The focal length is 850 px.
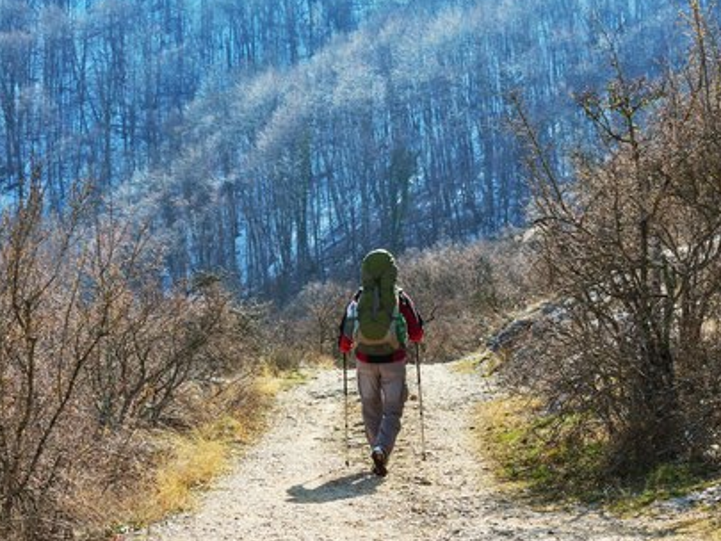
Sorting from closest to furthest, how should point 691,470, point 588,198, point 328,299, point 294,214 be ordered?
point 691,470 → point 588,198 → point 328,299 → point 294,214

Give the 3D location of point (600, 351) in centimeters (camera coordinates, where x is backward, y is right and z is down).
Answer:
(-779, 221, 74)

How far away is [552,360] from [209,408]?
7118 mm

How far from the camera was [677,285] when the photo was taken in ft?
25.8

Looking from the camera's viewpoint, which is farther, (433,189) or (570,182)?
(433,189)

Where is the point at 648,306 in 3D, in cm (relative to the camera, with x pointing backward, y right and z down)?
(-770, 263, 33)

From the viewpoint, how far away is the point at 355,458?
9942 mm

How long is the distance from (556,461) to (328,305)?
2510 centimetres

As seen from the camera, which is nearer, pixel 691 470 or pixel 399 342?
pixel 691 470

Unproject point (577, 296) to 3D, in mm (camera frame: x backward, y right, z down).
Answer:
(-8064, 2069, 245)

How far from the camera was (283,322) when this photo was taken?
121ft

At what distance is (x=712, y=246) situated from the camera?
24.9ft

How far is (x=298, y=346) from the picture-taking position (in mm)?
28066

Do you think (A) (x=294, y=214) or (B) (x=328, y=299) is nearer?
(B) (x=328, y=299)

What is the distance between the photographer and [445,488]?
314 inches

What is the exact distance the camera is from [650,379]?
756cm

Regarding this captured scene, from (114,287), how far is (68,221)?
1.65m

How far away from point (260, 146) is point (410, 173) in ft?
45.9

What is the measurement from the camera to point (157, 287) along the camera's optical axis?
1322 centimetres

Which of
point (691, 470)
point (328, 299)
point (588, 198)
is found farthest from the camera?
point (328, 299)

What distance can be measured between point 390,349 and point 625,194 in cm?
275

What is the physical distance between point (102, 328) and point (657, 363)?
498 centimetres

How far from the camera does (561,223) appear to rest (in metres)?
8.27
